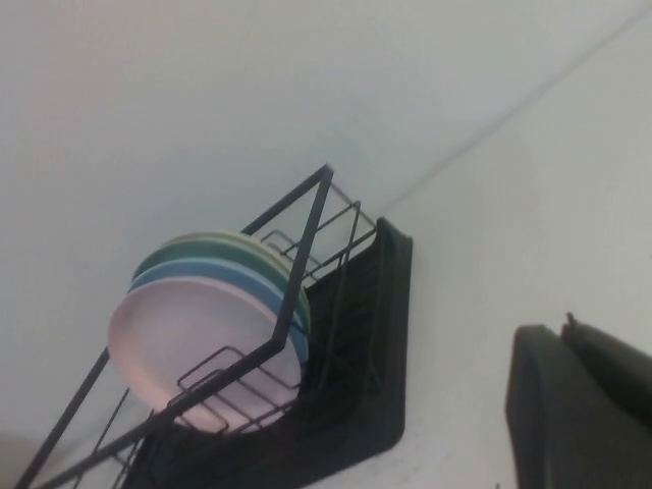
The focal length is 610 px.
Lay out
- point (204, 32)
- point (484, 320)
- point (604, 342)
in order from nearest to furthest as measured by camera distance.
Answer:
point (604, 342), point (484, 320), point (204, 32)

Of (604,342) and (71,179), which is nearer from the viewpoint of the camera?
(604,342)

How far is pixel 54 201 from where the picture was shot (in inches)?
29.31

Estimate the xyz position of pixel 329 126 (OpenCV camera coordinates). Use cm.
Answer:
(1.4, -14.7, 72.6)

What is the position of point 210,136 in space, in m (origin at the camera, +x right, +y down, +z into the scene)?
(-0.125, -0.135, 0.720)

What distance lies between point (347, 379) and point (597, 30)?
49.5 centimetres

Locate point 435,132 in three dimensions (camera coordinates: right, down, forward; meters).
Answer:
(0.141, -0.143, 0.741)

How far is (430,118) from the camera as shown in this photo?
732 millimetres

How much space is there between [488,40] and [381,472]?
0.49 meters

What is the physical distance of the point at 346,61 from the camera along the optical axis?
69.2 cm

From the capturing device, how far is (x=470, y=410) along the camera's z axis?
43.3 cm

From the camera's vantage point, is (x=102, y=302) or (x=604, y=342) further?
(x=102, y=302)

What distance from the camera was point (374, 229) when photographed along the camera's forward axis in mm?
673

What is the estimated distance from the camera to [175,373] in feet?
2.00

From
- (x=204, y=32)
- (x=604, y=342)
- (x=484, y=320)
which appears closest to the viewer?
(x=604, y=342)

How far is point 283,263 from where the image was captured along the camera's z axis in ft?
1.89

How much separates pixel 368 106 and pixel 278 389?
1.153 ft

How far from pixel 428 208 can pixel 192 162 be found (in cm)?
28.6

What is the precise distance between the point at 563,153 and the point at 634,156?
9.2 centimetres

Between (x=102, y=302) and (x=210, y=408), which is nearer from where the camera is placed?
(x=210, y=408)

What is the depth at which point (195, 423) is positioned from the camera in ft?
1.97

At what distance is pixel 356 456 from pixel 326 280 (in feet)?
0.79

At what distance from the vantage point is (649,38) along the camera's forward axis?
24.90 inches
